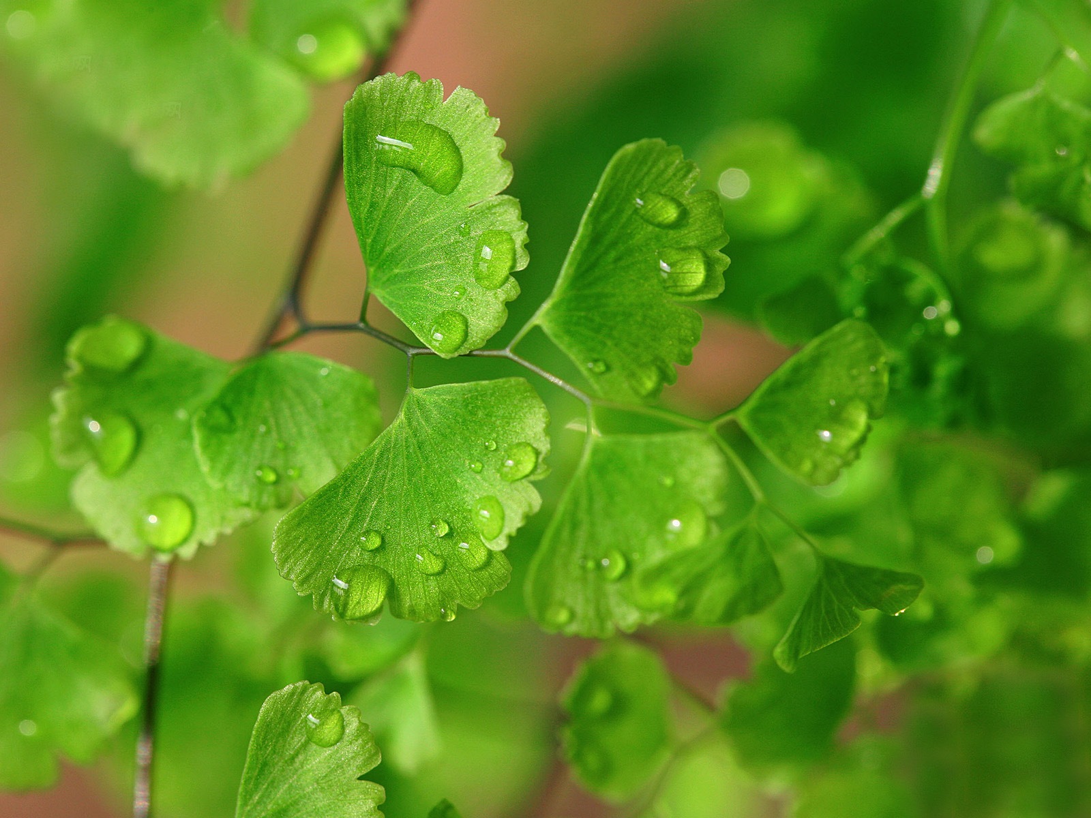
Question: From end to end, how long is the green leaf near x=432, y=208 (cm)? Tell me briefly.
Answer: Around 1.5 cm, longest side.

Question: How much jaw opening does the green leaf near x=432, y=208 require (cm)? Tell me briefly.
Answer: Somewhere near 0.9 cm.

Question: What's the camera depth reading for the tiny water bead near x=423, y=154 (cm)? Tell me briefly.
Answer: Roughly 6.7 cm from the viewpoint.

